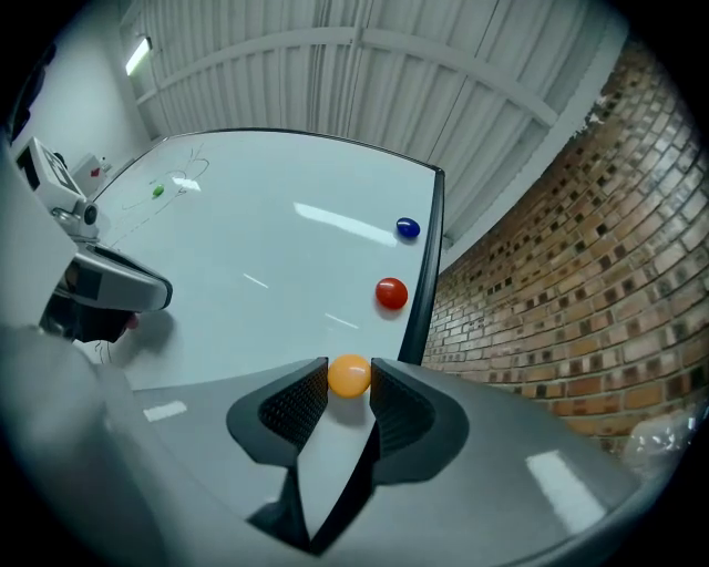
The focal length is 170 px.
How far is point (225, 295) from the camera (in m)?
0.134
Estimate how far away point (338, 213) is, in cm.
19.9
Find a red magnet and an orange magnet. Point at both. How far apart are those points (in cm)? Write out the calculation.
Red magnet: at (391, 292), depth ~ 14.2 cm
Orange magnet: at (349, 375), depth ~ 11.0 cm
Offset in the image plane ~ 6.8 cm
Depth offset = 14.2 - 11.0 = 3.2 cm
Straight-line distance = sqrt(offset in the image plane**2 + depth offset**2) = sqrt(6.8**2 + 3.2**2) = 7.5 cm
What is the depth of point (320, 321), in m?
0.136
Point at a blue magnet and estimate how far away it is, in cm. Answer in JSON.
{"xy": [408, 228], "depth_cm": 18.6}
